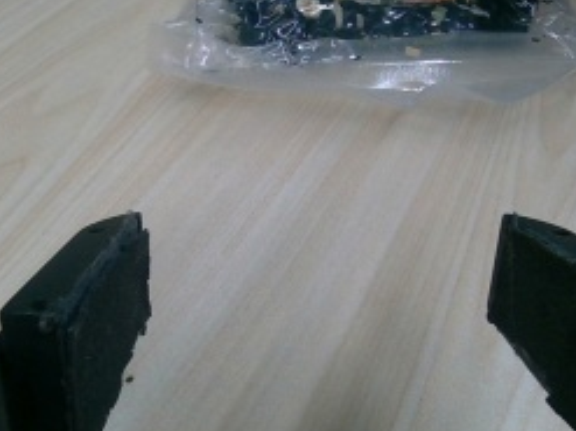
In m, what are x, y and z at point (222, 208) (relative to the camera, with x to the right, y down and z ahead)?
(-0.022, -0.002, 0.172)

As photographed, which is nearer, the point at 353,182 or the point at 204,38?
the point at 353,182

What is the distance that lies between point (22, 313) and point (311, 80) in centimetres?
16.3

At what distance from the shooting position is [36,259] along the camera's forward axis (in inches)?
6.29

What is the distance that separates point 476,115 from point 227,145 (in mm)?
97

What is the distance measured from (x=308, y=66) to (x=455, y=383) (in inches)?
5.13

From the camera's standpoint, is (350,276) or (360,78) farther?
(360,78)

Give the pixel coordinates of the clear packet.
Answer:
[376,5]

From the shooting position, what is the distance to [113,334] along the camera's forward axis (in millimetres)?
79

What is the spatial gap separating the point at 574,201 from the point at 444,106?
59 mm

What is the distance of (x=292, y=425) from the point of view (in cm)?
13.4

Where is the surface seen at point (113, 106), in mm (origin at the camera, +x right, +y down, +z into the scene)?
(-69, -43, 198)

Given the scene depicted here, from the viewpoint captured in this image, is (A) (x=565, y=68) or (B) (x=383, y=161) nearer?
(B) (x=383, y=161)

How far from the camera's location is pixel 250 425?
5.28 inches

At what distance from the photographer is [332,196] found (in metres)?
0.176

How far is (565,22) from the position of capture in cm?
23.1

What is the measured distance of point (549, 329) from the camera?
0.087 metres

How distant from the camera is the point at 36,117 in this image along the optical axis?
7.63 inches
